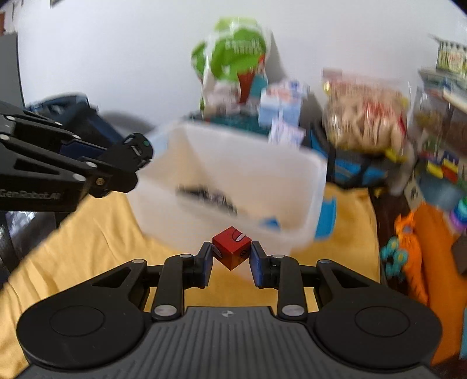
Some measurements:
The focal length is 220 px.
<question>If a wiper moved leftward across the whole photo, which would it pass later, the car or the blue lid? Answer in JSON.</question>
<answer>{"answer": "the car"}</answer>
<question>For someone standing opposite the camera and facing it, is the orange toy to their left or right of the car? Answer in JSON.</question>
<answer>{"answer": "left"}</answer>
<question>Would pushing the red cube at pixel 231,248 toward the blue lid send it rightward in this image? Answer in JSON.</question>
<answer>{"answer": "yes"}</answer>
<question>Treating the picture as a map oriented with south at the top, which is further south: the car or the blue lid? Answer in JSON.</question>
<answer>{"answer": "the car"}</answer>
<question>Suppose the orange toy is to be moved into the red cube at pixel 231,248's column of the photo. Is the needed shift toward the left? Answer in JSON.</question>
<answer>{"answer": "yes"}</answer>
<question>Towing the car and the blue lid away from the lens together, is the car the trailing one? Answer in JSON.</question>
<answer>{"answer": "yes"}</answer>
